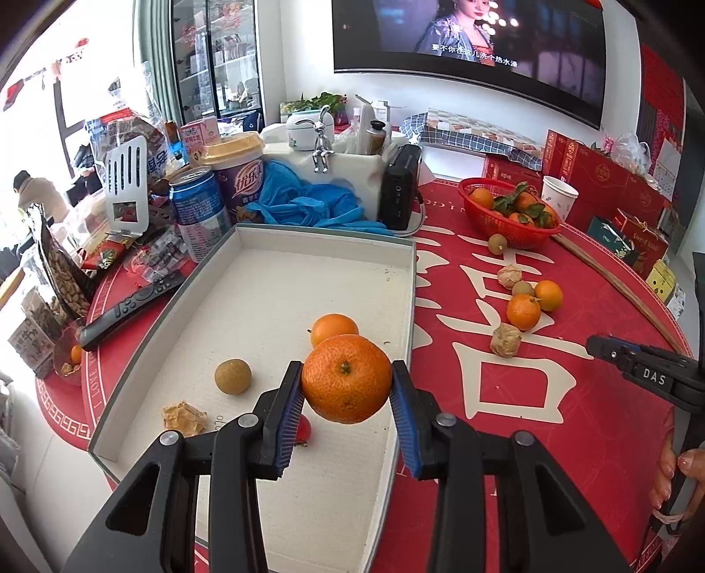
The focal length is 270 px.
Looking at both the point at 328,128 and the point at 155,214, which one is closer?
the point at 328,128

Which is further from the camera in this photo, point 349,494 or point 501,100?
point 501,100

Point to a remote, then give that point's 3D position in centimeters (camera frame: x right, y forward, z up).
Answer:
(132, 309), at (-23.6, 23.2, -0.9)

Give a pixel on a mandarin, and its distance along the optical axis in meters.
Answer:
(346, 377), 0.095 meters

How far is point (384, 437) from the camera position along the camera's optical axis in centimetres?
16.3

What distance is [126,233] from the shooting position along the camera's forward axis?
0.288 meters

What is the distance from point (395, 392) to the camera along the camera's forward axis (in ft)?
0.329

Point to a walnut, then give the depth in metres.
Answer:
(184, 418), 0.147 metres

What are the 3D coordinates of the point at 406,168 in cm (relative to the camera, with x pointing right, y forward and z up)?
(7.0, 28.4, 15.5)

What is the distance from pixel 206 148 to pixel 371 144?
194 millimetres

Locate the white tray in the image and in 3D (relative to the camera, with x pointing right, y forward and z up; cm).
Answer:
[259, 273], at (-9.3, 28.2, 3.0)

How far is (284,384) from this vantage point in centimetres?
9.8

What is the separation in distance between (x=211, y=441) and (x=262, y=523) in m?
0.106

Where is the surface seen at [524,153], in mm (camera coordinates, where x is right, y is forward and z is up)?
(1015, 1122, 839)

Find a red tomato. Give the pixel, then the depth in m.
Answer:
(303, 433), 0.153 m

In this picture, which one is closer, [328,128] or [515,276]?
[515,276]

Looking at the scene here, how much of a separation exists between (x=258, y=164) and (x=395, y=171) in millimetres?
165

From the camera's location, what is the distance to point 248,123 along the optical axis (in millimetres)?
1450

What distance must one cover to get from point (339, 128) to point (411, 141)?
0.520 meters

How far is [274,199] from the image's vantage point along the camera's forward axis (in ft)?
1.031

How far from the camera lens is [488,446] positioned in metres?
0.067

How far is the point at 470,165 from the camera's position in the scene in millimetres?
1343

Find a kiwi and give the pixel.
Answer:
[232,376]
